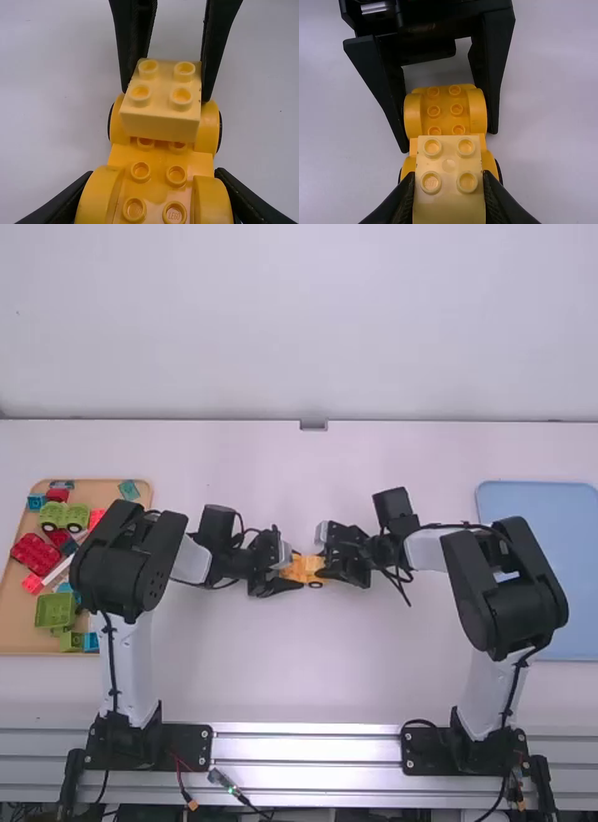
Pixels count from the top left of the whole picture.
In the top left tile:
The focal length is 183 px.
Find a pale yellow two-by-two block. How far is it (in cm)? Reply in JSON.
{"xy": [159, 119], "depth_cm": 7.4}
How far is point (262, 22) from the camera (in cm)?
22.0
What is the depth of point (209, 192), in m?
0.07
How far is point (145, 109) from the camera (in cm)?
7.6
